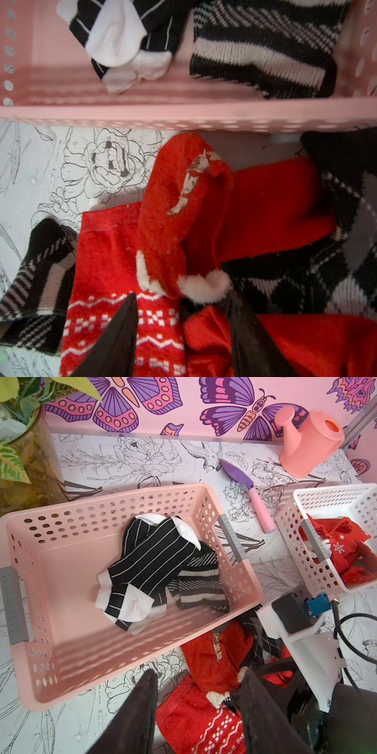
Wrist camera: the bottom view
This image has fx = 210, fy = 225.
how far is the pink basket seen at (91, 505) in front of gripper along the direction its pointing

Looks like 0.236m.

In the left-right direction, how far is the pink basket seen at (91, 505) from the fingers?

Close to 0.152m left.

